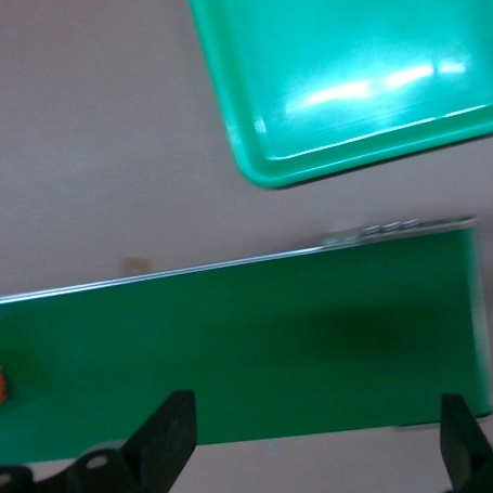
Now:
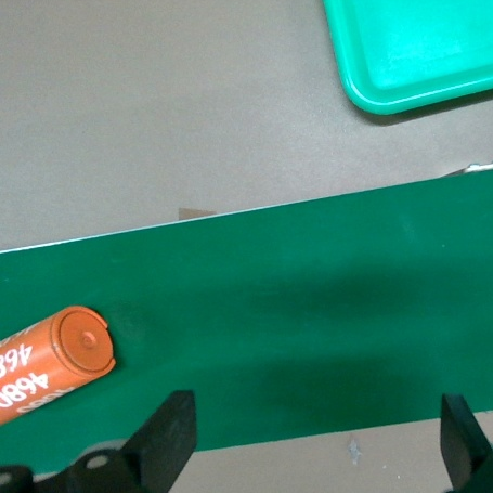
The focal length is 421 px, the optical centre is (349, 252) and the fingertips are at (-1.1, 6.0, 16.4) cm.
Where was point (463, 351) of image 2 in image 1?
[330, 386]
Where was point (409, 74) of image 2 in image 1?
[296, 146]
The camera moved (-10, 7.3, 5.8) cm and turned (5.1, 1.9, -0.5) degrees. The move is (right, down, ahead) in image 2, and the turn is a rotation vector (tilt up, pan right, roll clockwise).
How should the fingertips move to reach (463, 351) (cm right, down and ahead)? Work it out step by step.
Match in image 1: (330, 386)
Lens distortion: small
With the camera's turn undone = (330, 386) rotated by (-5.1, -1.9, 0.5) degrees = (314, 429)
Disparity in x = 314 - 463 = -149 px
Pixels from centre = 314 - 349 = -35 px
Depth = (focal length * move right - pixels from centre * move ahead) / disparity = (421 * (-10) - (-35) * 5.8) / (-149) = (-4210 - (-203)) / (-149) = -4007 / (-149) = 26.9 cm
Right of the camera = (x - centre x) * depth / focal length = (463 - 349) * 26.9 / 421 = 7.3 cm
Down from the camera = (y - centre y) * depth / focal length = (351 - 252) * 26.9 / 421 = 6.3 cm
From the fingertips = (right, down, depth) - fingertips = (7.3, 6.3, 26.9) - (-1.1, 6.0, 16.4) = (8.4, 0.3, 10.5) cm
Between the fingers? no
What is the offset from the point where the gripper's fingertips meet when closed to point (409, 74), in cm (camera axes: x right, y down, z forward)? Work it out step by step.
Match in image 1: (296, 146)
Lens distortion: small
With the camera's turn undone = (296, 146) rotated by (-5.1, -1.9, 0.5) degrees = (284, 184)
Disparity in x = 284 - 409 = -125 px
Pixels from centre = 284 - 349 = -65 px
Depth = (focal length * move right - pixels from centre * move ahead) / disparity = (421 * (-10) - (-65) * 5.8) / (-125) = (-4210 - (-377)) / (-125) = -3833 / (-125) = 30.7 cm
Right of the camera = (x - centre x) * depth / focal length = (409 - 349) * 30.7 / 421 = 4.4 cm
Down from the camera = (y - centre y) * depth / focal length = (74 - 252) * 30.7 / 421 = -13.0 cm
From the fingertips = (right, down, depth) - fingertips = (4.4, -13.0, 30.7) - (-1.1, 6.0, 16.4) = (5.5, -19.0, 14.3) cm
Between the fingers? no
